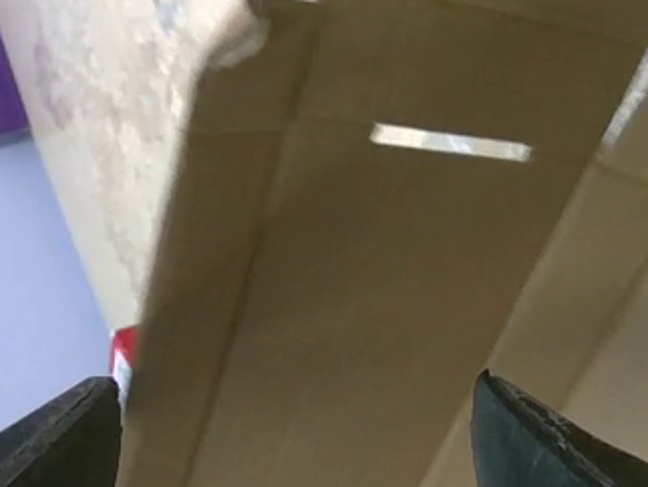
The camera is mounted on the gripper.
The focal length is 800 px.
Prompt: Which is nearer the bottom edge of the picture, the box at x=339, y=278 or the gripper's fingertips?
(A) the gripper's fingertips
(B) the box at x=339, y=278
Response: A

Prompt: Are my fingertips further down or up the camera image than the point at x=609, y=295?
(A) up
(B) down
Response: B

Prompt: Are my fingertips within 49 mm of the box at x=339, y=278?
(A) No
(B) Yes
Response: B

